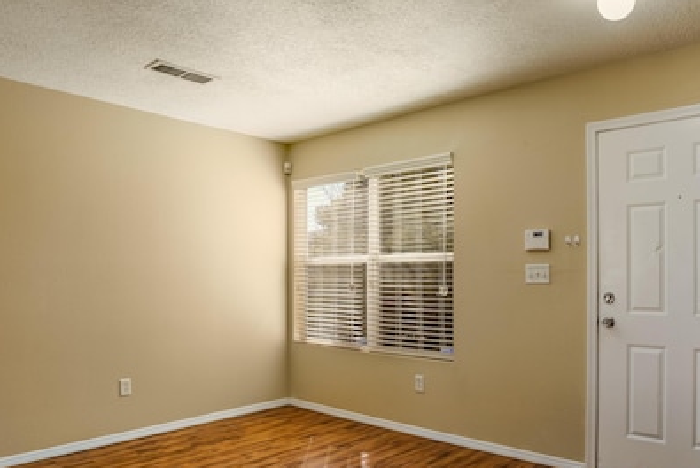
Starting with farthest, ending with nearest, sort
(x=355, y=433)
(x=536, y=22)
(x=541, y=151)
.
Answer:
(x=355, y=433) → (x=541, y=151) → (x=536, y=22)

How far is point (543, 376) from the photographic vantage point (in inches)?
139

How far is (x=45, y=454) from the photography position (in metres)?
3.99

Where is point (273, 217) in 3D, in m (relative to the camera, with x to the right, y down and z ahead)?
(-0.67, -0.14, 5.41)

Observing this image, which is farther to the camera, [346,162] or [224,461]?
[346,162]

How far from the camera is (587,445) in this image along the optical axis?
10.7 ft

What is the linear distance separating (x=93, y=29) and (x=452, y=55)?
1921 mm

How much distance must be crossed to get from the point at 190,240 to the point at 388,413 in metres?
2.11

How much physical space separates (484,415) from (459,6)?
2.59 metres

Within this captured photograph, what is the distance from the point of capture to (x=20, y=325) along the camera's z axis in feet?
13.1

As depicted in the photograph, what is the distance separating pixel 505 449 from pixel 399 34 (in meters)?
2.67

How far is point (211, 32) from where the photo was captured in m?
3.23

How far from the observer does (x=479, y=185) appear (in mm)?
3977

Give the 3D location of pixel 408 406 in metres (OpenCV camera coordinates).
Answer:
(0.46, 1.33, 4.30)

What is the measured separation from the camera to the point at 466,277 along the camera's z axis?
4000 mm

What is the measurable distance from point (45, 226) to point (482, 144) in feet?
9.85

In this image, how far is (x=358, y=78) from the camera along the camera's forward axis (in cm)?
379

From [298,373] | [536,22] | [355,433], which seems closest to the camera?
[536,22]

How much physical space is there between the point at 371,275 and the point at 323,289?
0.64 m

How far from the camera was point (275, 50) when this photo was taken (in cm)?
341

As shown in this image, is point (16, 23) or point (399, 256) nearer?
point (16, 23)

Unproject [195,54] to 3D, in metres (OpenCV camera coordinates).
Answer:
(-0.86, -1.02, 3.52)
